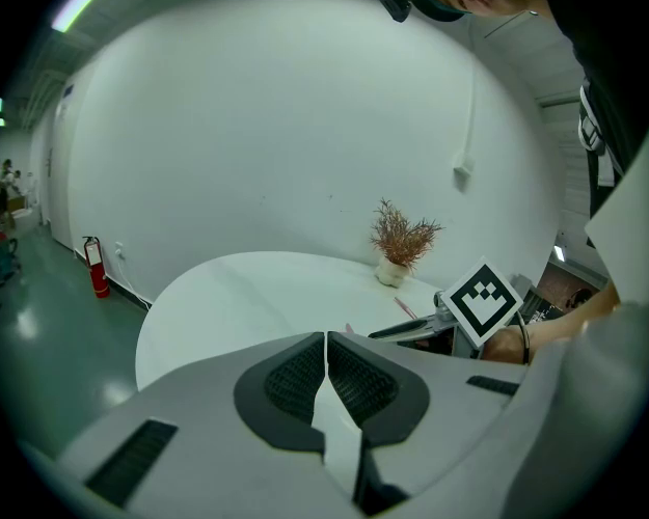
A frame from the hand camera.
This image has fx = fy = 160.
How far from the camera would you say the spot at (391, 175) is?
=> 53.9 centimetres
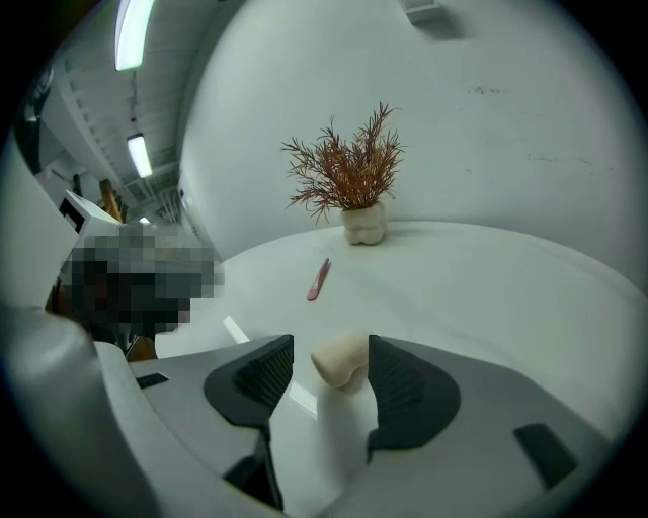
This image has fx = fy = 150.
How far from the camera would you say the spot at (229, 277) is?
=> 40.5 centimetres
